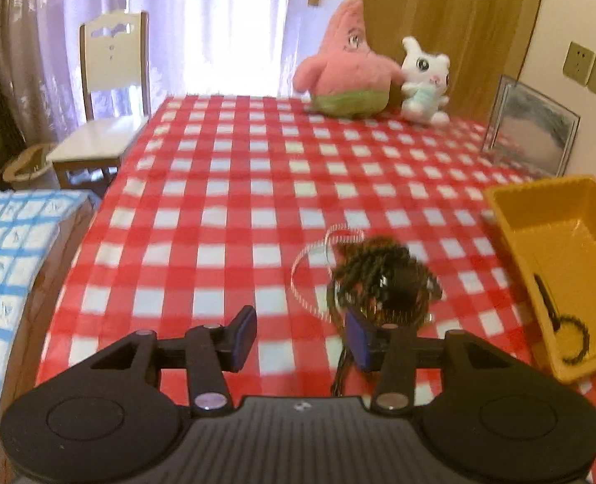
Q: between the surface at (168,378) and the surface at (209,12) which is further from camera
A: The surface at (209,12)
Q: distance camera the surface at (149,188)
Round it.
A: 35 centimetres
Q: does the surface at (55,112) sit further than 200 centimetres away from the lens
A: No
Q: the camera and the surface at (491,167) less than 40 centimetres apart?
A: No
Q: The surface at (525,130) is how far from the camera? Round it.
A: 47 centimetres
Q: What's the spatial distance between the surface at (168,378) and the surface at (209,12)? Round it.
A: 145 centimetres
Q: What distance separates the surface at (177,378) from the camera? Round it.
A: 20 centimetres
